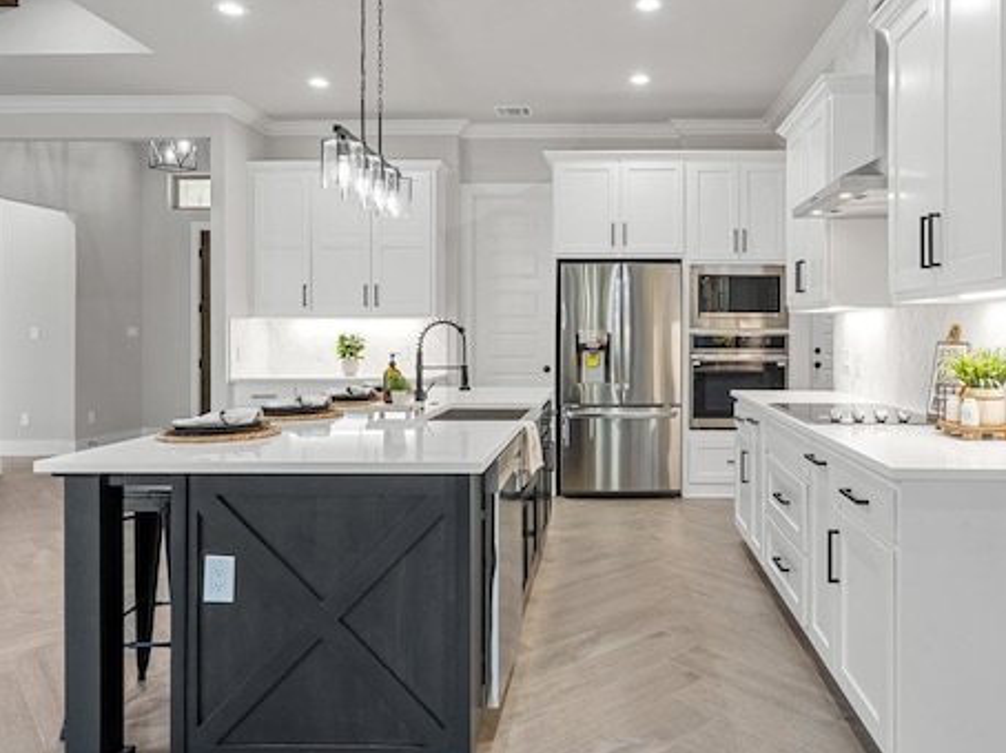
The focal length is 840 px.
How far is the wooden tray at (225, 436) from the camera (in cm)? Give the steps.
Opposite edges: (159, 439), (279, 431)
Physical size ≈ 36.7 cm
Apparent size = √((279 − 159)² + (439 − 431)²) = 120 px
Distance from the camera = focal length × physical size ÷ apparent size = 840 × 36.7 ÷ 120 = 256.9 cm
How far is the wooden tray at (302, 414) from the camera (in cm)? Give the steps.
Opposite edges: (263, 414), (342, 411)
Physical size ≈ 29.8 cm
Apparent size = √((342 − 263)² + (414 − 411)²) = 79 px
Distance from the camera = focal length × physical size ÷ apparent size = 840 × 29.8 ÷ 79 = 316.9 cm
